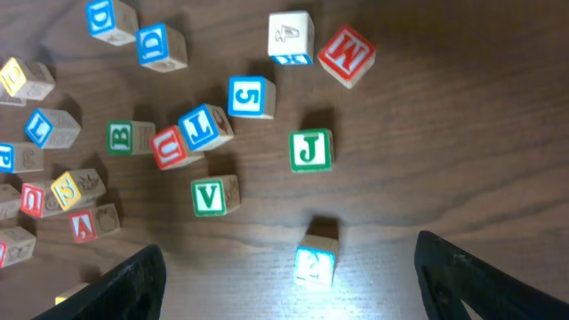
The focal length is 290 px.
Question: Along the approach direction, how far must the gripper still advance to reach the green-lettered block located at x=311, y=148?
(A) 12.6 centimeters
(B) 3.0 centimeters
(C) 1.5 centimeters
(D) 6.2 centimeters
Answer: A

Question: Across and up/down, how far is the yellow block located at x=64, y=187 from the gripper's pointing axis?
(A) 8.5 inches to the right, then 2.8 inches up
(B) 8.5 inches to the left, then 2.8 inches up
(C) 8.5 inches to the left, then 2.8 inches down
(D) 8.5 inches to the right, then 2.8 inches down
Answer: C

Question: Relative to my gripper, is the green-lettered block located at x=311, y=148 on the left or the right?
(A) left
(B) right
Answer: B

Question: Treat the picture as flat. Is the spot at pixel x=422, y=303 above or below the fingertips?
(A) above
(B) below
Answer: B

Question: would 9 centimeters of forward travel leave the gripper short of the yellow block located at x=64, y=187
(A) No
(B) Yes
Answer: B

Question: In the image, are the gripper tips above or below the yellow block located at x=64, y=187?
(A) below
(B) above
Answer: A

